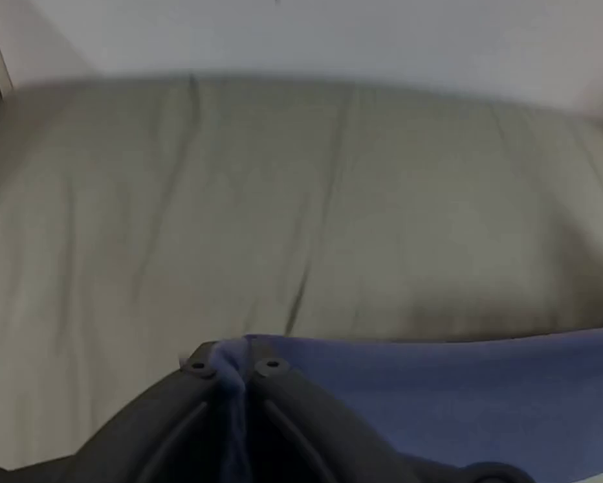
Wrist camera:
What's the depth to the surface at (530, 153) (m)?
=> About 0.544 m.
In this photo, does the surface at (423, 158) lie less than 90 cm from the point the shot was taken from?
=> Yep.
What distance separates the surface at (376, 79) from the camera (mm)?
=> About 647 mm.
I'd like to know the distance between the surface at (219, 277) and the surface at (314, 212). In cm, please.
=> About 13.2 cm.
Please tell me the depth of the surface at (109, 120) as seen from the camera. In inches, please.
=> About 19.1 in.
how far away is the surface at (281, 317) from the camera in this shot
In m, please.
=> About 0.320 m.
